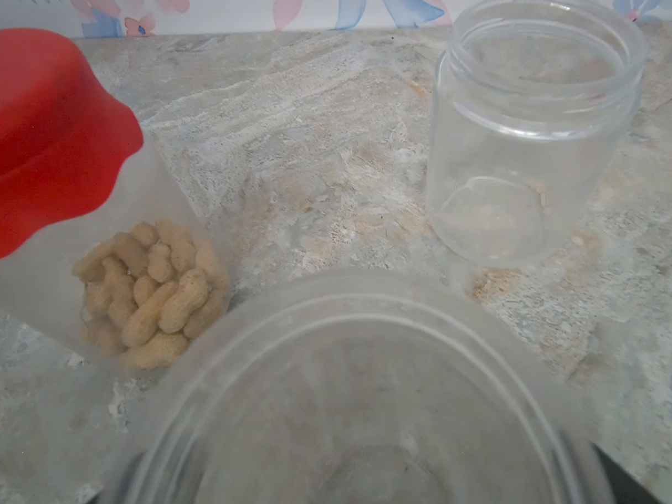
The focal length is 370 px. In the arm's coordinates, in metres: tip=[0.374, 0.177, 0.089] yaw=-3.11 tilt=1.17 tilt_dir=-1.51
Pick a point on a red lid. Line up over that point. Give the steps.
Red lid: pixel (1, 134)
Where the gripper would land: (392, 495)
Offset right in the picture: about -0.095 m
Offset up in the picture: about 0.056 m
Picture right, in the arm's axes = (cos(yaw), sin(yaw)) = (cos(-3.11), sin(-3.11)) = (-1.000, -0.032)
Picture up, in the arm's axes = (-sin(yaw), cos(yaw)) = (0.032, -1.000)
Move = offset right * picture right + offset up * picture up = -0.095 * (-1.000, -0.032) + 0.056 * (0.032, -1.000) = (0.097, -0.053) m
New position = tip + move = (0.374, 0.177) + (0.097, -0.053) = (0.471, 0.124) m
Distance to move = sqrt(0.097^2 + (-0.053)^2) = 0.111 m
Already lined up (within 0.02 m)? 0.111 >= 0.02, so no
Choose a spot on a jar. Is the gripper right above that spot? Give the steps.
Jar: pixel (504, 83)
Where the gripper would land: (392, 495)
Offset right in the picture: about 0.046 m
Offset up in the picture: about 0.108 m
Picture right, in the arm's axes = (cos(yaw), sin(yaw)) = (cos(-3.11), sin(-3.11)) = (-1.000, -0.032)
Picture up, in the arm's axes = (-sin(yaw), cos(yaw)) = (0.032, -1.000)
Move = offset right * picture right + offset up * picture up = 0.046 * (-1.000, -0.032) + 0.108 * (0.032, -1.000) = (-0.043, -0.109) m
New position = tip + move = (0.374, 0.177) + (-0.043, -0.109) = (0.331, 0.068) m
Distance to move = sqrt((-0.043)^2 + (-0.109)^2) = 0.117 m
Lined up (within 0.02 m)? 0.117 >= 0.02, so no
